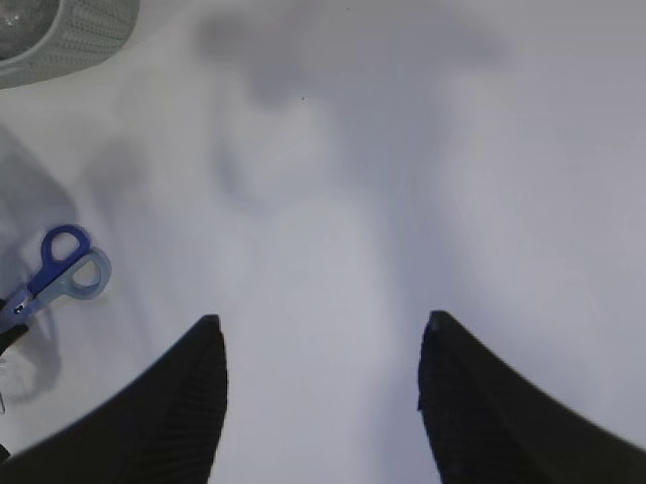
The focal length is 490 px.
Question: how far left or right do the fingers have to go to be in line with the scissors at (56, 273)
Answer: left by 17 centimeters

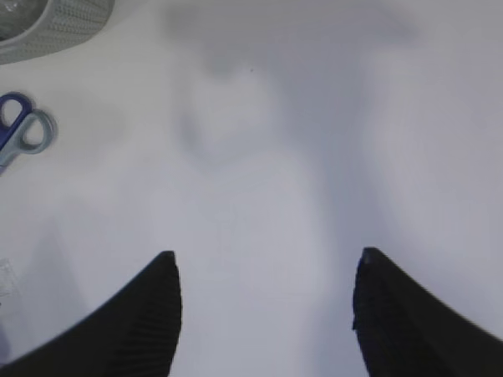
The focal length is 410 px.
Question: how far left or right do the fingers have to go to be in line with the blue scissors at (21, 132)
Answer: left by 19 centimeters

